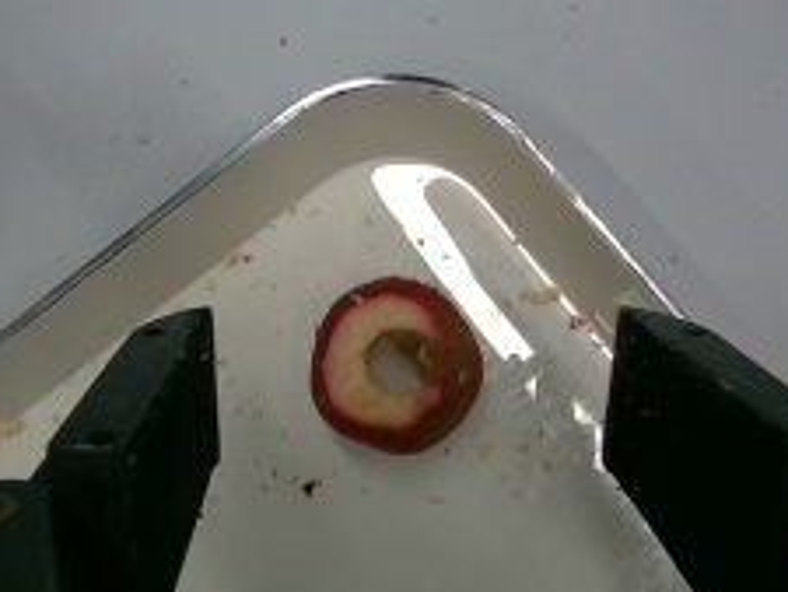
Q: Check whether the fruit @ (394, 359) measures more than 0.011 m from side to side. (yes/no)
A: yes
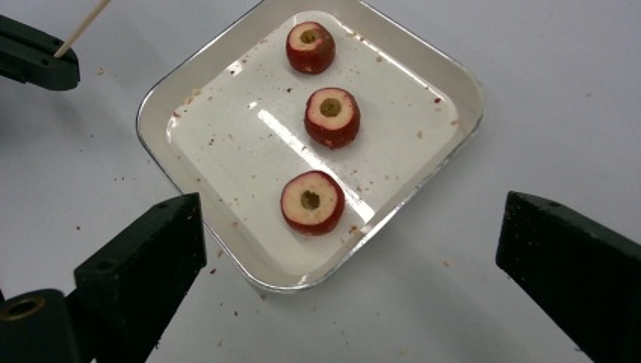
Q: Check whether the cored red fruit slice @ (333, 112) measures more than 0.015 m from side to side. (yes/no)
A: yes
